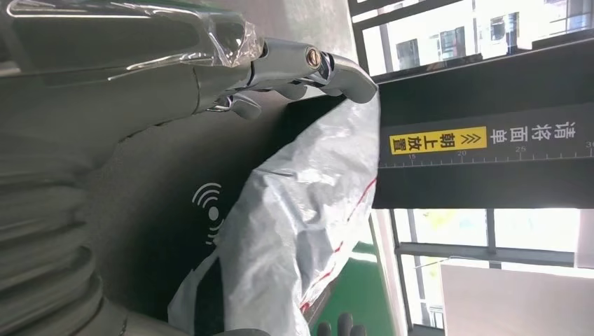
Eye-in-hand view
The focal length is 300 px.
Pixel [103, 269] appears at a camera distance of 162 mm.
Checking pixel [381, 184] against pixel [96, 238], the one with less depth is pixel [96, 238].
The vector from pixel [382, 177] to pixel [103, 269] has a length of 272 mm.
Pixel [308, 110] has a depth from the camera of 366 mm.
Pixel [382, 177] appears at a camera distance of 339 mm.
